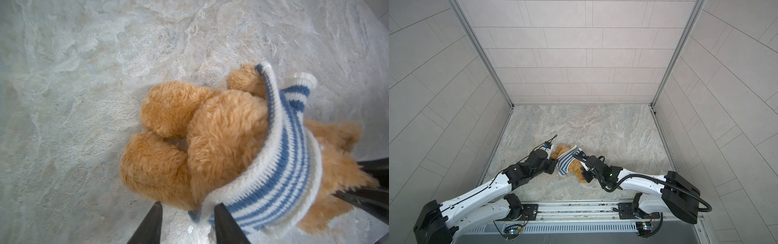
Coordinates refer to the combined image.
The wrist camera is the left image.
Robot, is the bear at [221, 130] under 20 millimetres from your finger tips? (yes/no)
No
